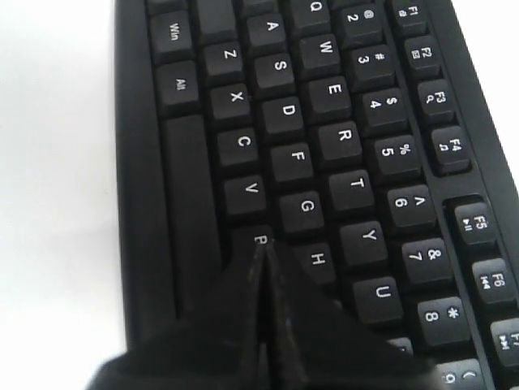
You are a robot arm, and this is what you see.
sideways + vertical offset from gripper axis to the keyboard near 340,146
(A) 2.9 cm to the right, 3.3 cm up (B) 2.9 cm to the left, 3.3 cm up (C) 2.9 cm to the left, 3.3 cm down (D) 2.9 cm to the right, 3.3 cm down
A
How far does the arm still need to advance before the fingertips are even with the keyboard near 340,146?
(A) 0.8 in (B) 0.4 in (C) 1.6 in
C
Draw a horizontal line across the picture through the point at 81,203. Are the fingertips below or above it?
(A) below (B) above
A
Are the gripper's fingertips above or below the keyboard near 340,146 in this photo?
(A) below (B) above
A
